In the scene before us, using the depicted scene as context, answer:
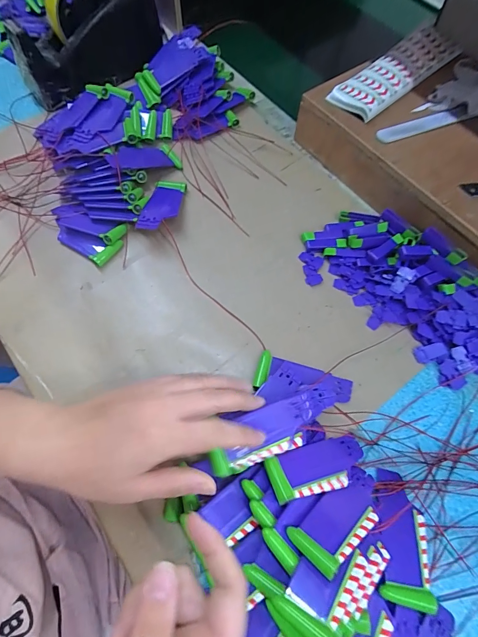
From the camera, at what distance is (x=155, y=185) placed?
40.1cm

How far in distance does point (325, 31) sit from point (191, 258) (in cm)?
55.1

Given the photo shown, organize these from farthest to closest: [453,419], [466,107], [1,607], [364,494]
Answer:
1. [466,107]
2. [453,419]
3. [364,494]
4. [1,607]

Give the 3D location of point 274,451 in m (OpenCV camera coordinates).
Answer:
(0.028, 0.105, 0.265)

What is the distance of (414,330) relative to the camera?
1.101 feet

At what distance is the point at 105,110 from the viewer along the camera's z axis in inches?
15.95

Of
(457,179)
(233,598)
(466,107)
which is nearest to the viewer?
(233,598)

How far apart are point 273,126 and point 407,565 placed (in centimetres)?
49.8

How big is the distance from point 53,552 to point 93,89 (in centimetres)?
50.0

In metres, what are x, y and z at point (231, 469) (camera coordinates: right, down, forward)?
(-0.006, 0.111, 0.249)

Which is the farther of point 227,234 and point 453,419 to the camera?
point 227,234

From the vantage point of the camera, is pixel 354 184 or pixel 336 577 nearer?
pixel 336 577

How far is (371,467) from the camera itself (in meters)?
0.291

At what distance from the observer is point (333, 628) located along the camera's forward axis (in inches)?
7.81

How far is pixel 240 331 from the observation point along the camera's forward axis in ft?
1.114

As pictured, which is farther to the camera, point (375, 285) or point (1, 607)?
point (375, 285)

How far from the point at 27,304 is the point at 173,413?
0.736 feet

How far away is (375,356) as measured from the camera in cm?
33.1

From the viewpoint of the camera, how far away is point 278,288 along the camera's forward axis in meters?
0.360

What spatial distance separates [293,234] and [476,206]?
0.179 metres

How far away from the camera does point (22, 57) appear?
402 millimetres

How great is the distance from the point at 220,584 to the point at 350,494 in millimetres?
129

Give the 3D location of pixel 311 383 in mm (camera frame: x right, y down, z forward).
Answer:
(66, 59, 307)
